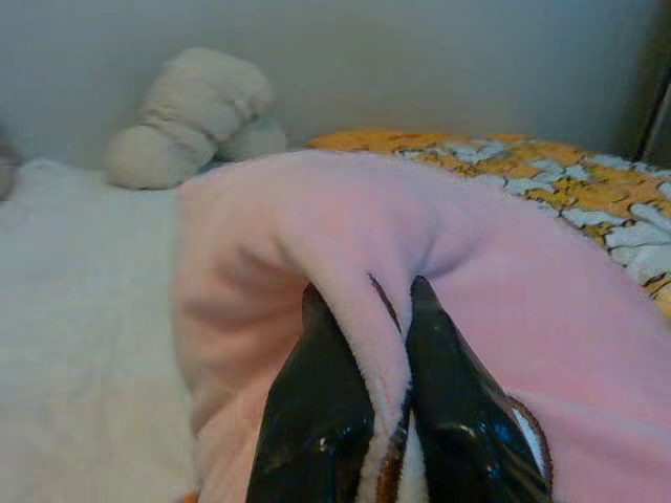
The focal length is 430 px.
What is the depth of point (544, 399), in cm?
8.9
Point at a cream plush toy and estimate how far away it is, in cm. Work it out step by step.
Location: (194, 115)
Endpoints: (110, 141), (271, 88)
Span in the image = sqrt((271 - 110)^2 + (141 - 88)^2) = 169 px
Actual span ≈ 38.0 cm
Distance = focal length * actual span / span in the image = 430 * 38.0 / 169 = 96.7 cm
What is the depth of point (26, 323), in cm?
52.7
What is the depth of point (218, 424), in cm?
12.5
